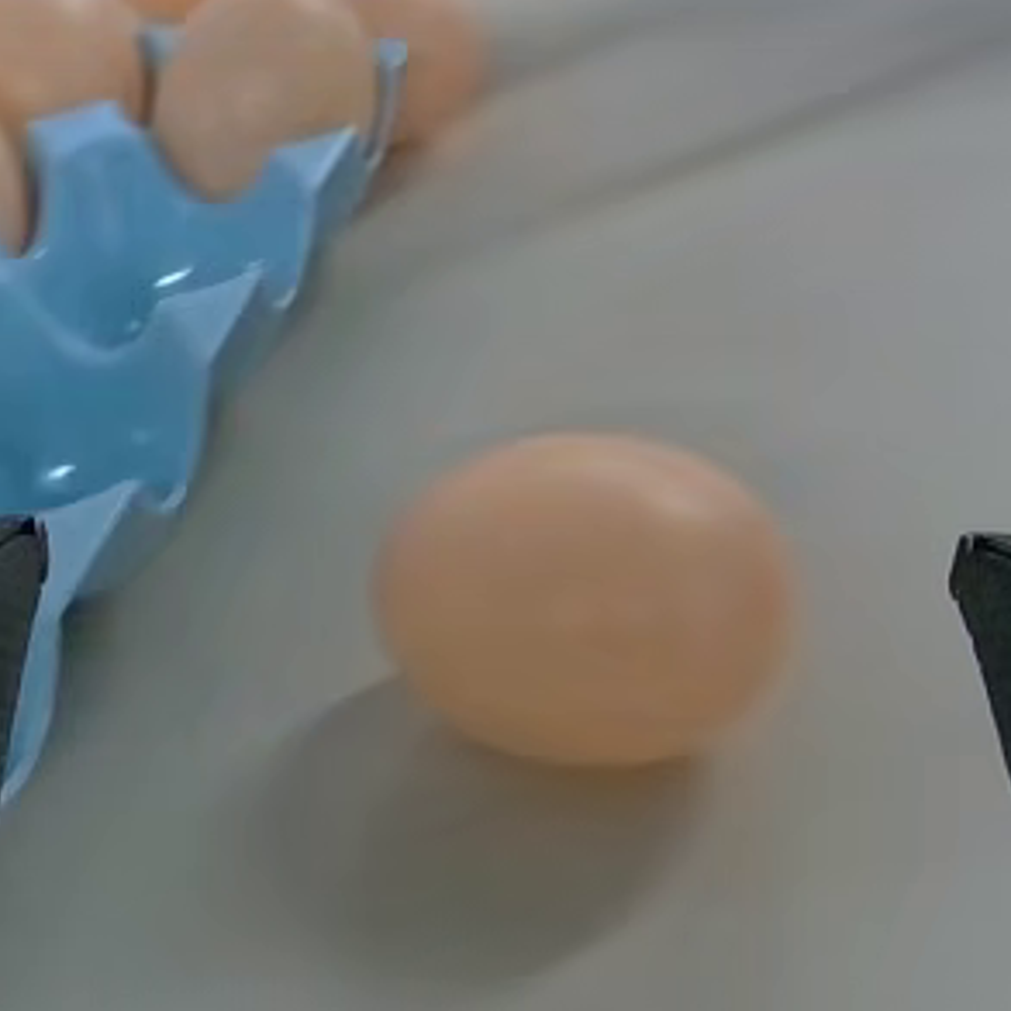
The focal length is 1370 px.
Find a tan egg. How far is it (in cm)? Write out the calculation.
Pixel: (274, 67)
Edges: (154, 126), (359, 27)
Span in pixels = √((359 - 154)² + (126 - 27)²) = 228 px
Real span ≈ 4.1 cm
Distance from the camera = focal length · real span / span in pixels = 1370 · 4.1 / 228 = 24.6 cm
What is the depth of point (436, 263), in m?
0.269
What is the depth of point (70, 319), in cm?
22.3
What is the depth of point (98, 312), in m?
0.227
